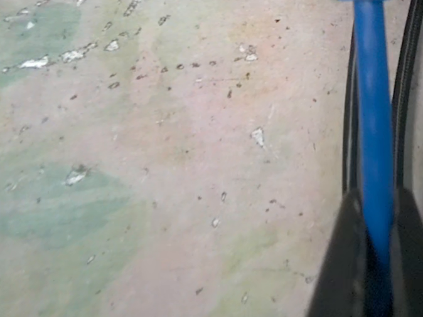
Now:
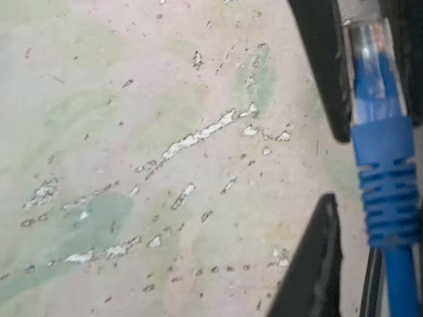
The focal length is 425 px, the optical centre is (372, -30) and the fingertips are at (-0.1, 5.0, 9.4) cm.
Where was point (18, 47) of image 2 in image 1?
out of view
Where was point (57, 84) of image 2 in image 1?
out of view
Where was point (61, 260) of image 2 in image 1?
[16, 66]
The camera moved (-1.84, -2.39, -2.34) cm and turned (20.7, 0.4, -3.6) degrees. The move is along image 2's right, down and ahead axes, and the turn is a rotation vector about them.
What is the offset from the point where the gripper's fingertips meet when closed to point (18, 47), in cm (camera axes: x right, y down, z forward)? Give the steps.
Match in image 1: out of view, so can't triangulate
Estimated depth: about 18.6 cm
Right of the camera: about -15.6 cm
Down from the camera: about 3.2 cm
From the fingertips = (right, down, depth) - fingertips = (-15.6, 3.2, 18.6) - (-0.1, 5.0, 9.4) = (-15.5, -1.8, 9.2) cm
Between the fingers? no
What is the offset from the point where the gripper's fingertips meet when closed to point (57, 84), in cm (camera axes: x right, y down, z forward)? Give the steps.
Match in image 1: out of view, so can't triangulate
Estimated depth: about 18.4 cm
Right of the camera: about -13.8 cm
Down from the camera: about 4.6 cm
From the fingertips = (right, down, depth) - fingertips = (-13.8, 4.6, 18.4) - (-0.1, 5.0, 9.4) = (-13.7, -0.4, 9.0) cm
Between the fingers? no
